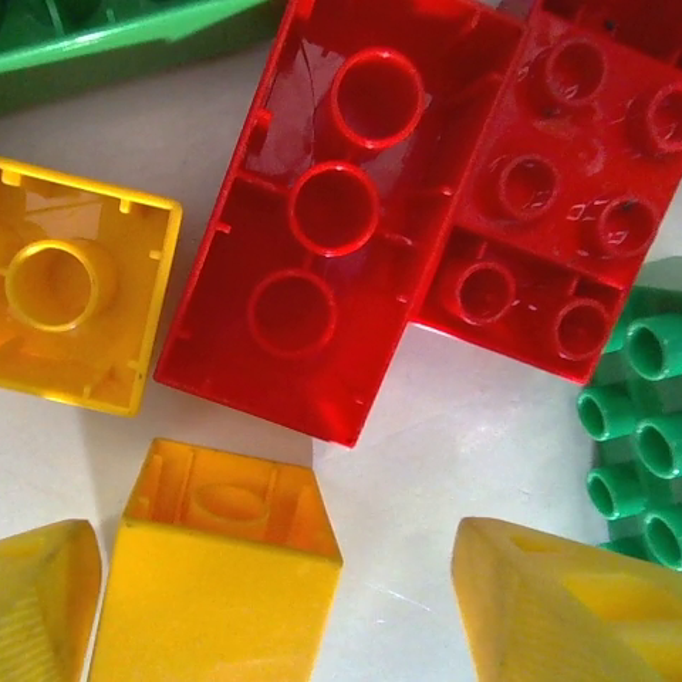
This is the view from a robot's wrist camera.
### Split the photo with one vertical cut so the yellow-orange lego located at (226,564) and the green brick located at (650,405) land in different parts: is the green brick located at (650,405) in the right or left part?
right

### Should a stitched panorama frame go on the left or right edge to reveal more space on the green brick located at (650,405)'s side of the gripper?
right

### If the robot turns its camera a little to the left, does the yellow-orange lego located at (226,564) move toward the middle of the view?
yes

